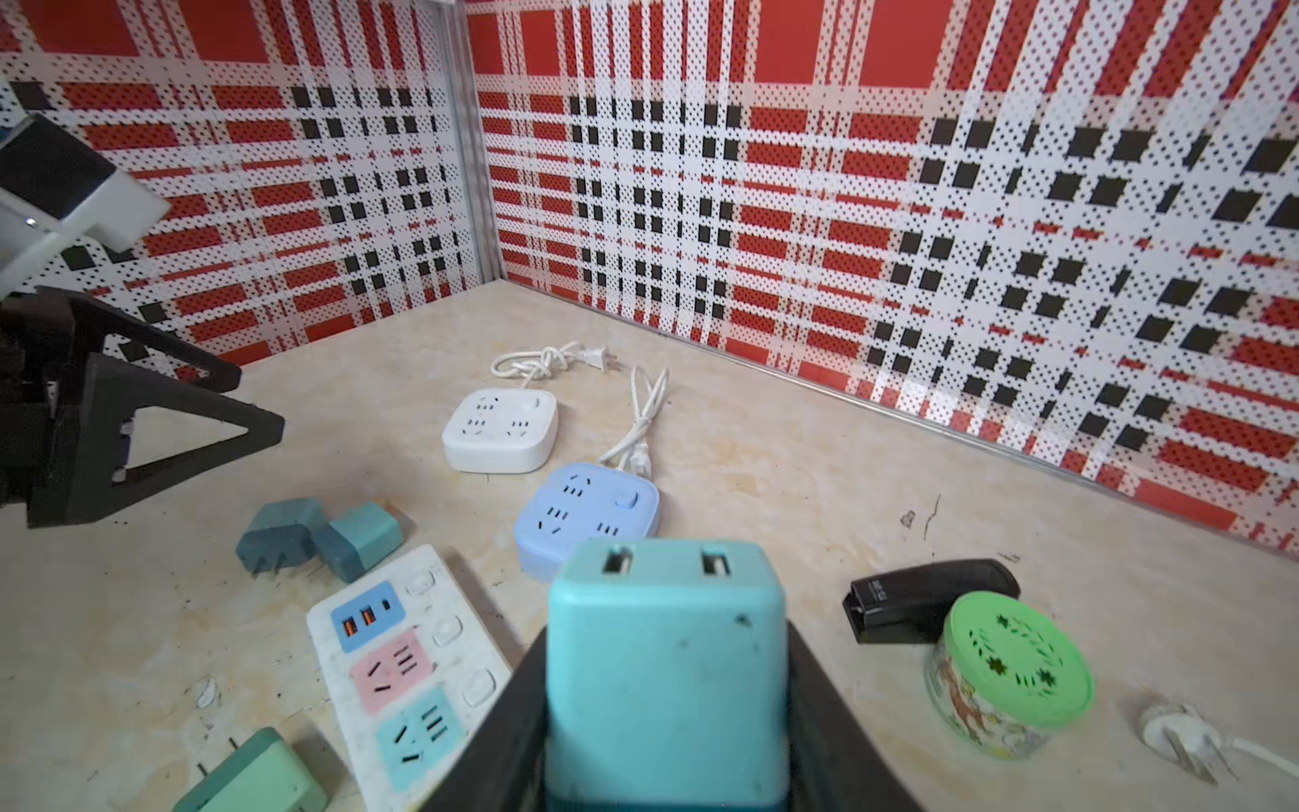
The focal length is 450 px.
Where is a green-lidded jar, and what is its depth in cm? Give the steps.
Pixel: (1008, 678)
Endpoints: (951, 726), (1053, 624)
Span in pixels = sqrt((1053 - 951)^2 + (726 - 624)^2) = 144 px
Actual span ≈ 8.2 cm
Distance from the camera = focal length * actual span / span in pixels = 450 * 8.2 / 144 = 25.6 cm
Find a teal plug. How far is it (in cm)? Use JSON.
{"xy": [358, 539], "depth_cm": 33.1}
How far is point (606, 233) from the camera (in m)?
0.730
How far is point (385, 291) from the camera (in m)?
0.752
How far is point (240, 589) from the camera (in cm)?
32.5
